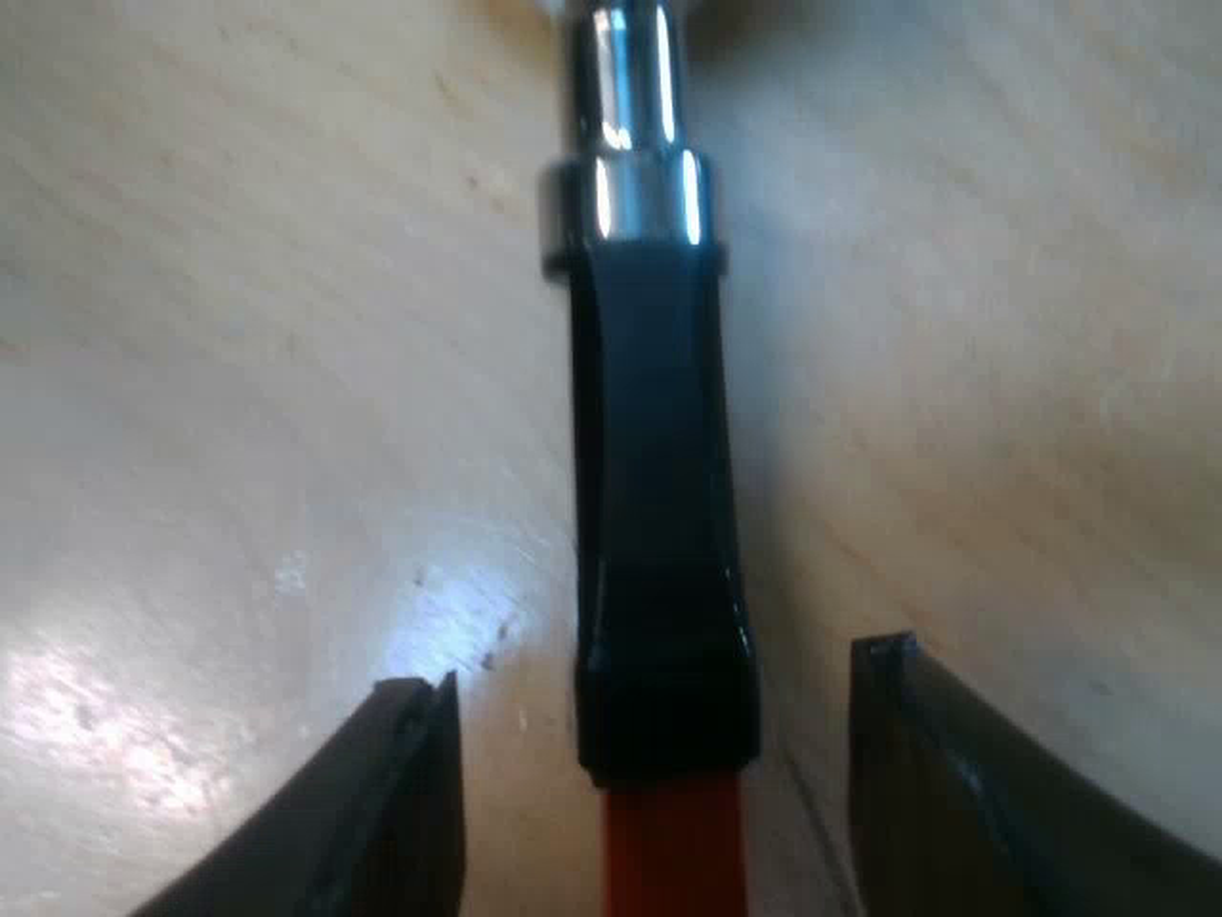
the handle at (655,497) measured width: 21 millimeters
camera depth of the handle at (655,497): 156 millimeters
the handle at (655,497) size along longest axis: 70 millimeters
